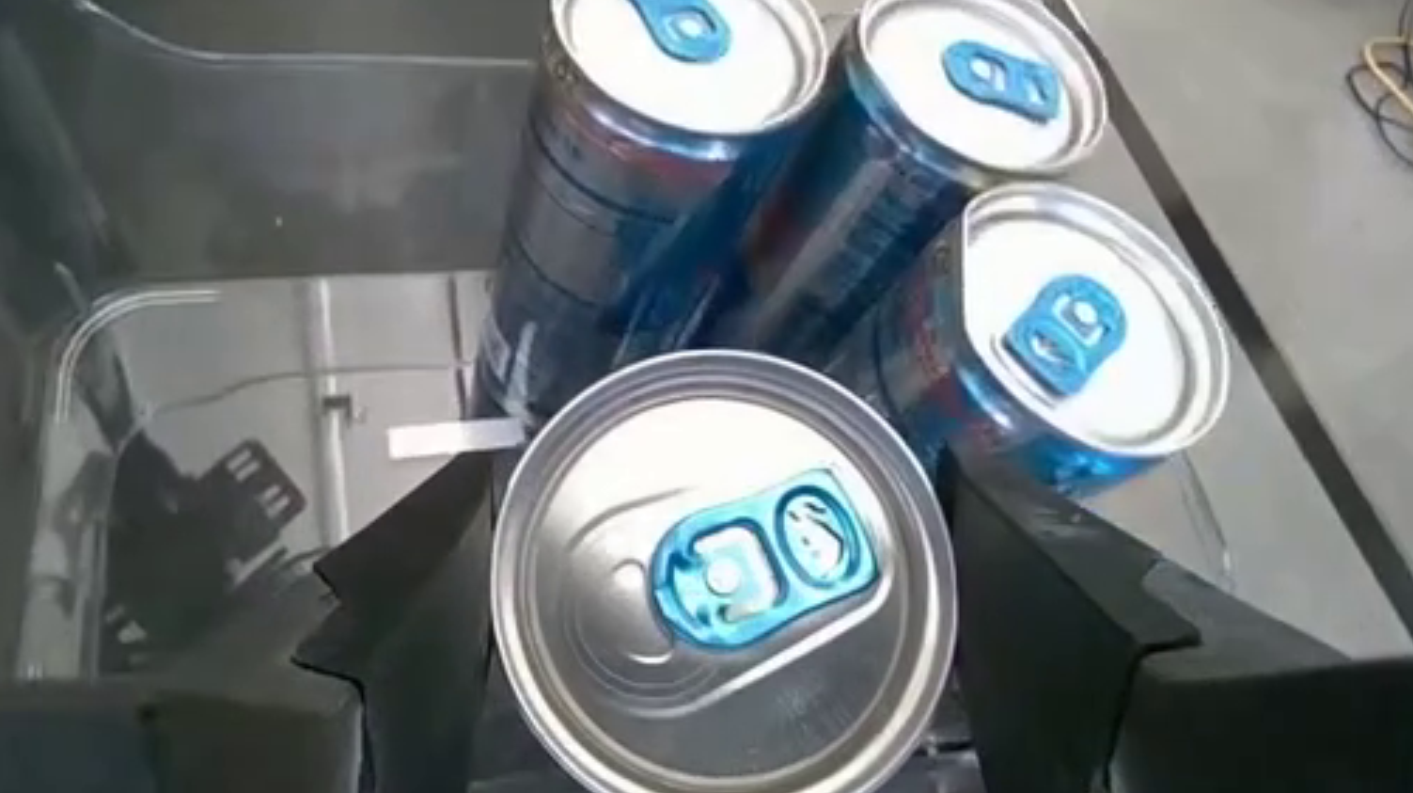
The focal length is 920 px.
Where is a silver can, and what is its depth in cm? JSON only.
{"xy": [686, 52], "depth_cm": 16.0}
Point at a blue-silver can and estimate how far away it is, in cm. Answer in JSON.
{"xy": [1039, 351], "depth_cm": 14.2}
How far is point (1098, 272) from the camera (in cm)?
15.0
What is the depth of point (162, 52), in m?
0.215
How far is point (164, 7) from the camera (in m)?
0.328
